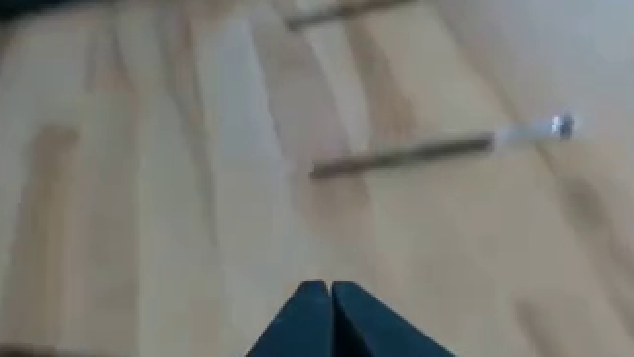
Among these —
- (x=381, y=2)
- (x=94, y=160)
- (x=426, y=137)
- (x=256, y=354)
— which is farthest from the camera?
(x=381, y=2)

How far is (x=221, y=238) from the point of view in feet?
1.153

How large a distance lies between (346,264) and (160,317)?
0.099m

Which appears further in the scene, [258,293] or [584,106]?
[584,106]

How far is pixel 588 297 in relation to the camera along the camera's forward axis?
0.974ft

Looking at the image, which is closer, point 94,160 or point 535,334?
point 535,334

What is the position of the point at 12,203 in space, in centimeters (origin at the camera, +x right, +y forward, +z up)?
(-19.5, 39.4, -1.6)

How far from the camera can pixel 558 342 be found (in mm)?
283

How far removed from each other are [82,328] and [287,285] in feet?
0.356

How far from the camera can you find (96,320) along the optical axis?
32.1 cm

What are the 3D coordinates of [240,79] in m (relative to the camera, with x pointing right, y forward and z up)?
(-0.055, 0.457, 0.071)

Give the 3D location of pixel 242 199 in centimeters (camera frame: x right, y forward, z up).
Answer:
(-4.4, 37.1, -1.3)

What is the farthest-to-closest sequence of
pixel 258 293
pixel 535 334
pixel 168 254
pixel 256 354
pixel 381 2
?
pixel 381 2, pixel 168 254, pixel 258 293, pixel 535 334, pixel 256 354

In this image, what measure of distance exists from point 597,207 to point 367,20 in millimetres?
231

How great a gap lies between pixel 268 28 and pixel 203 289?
0.248m

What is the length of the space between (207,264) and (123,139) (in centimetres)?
13.4

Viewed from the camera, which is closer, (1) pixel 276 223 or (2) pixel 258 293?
(2) pixel 258 293

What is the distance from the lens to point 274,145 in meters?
0.401

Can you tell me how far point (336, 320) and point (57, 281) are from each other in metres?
0.296

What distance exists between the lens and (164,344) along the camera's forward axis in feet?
1.005

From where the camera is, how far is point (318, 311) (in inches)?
3.57

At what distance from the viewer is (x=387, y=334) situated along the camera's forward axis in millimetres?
83

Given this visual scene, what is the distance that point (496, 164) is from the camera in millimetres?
364
